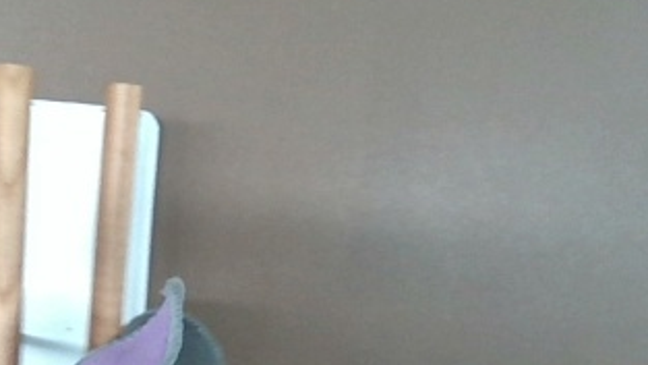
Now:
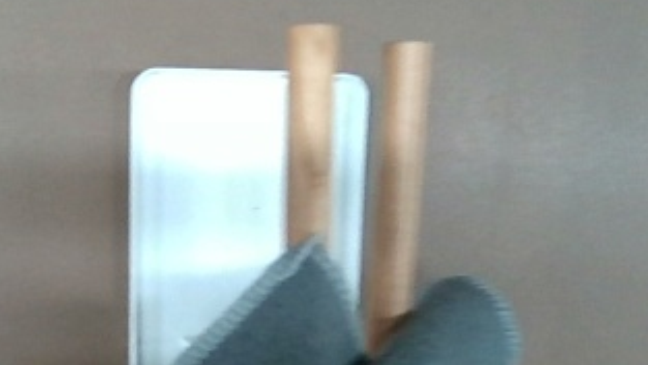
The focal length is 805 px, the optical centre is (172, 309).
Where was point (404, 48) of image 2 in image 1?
[119, 88]
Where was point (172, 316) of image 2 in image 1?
out of view
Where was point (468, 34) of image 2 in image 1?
[257, 81]
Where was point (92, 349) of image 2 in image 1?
out of view
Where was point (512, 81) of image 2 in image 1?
[298, 125]
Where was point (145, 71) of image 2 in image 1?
out of view
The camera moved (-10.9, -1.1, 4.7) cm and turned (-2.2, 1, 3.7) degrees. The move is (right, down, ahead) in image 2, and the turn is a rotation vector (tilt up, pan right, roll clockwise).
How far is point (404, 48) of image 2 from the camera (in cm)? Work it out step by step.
Match in image 1: (119, 88)
Lens distortion: small
Without the rotation = (119, 88) rotated by (2.2, -1, -3.7) degrees = (89, 58)
Shift in x = 89 - 404 = -315 px
Pixels from centre = 89 - 172 = -83 px
Depth = (focal length · move right - pixels from centre · move ahead) / shift = (805 · (-10.9) - (-83) · 4.7) / (-315) = (-8774.5 - (-390.1)) / (-315) = -8384.4 / (-315) = 26.6 cm
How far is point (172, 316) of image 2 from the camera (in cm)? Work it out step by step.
Match in image 1: out of view, so can't triangulate
Depth ≈ 36.6 cm
